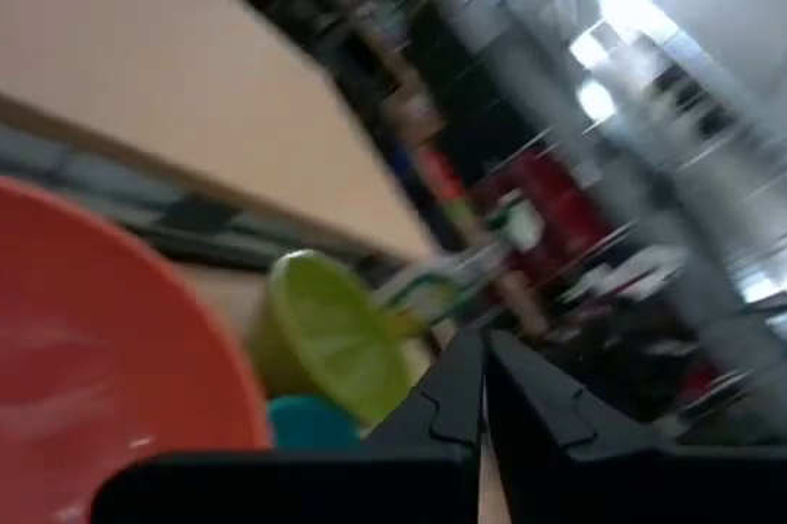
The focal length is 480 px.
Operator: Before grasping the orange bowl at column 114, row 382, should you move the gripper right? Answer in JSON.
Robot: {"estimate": false}
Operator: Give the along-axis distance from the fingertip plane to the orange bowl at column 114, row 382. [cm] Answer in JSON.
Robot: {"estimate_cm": 13.2}
